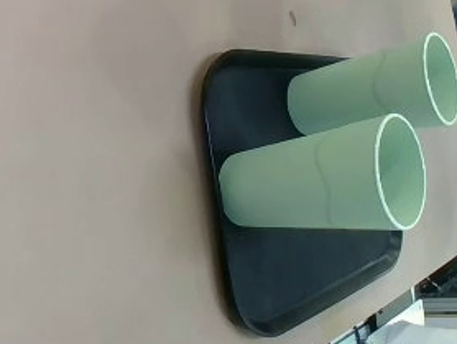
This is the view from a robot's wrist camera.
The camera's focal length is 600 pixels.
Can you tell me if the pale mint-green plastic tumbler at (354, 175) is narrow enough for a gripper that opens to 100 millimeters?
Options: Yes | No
Yes
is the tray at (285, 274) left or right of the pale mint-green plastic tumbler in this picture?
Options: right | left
left
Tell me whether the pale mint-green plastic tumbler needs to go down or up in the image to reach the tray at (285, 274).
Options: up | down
down
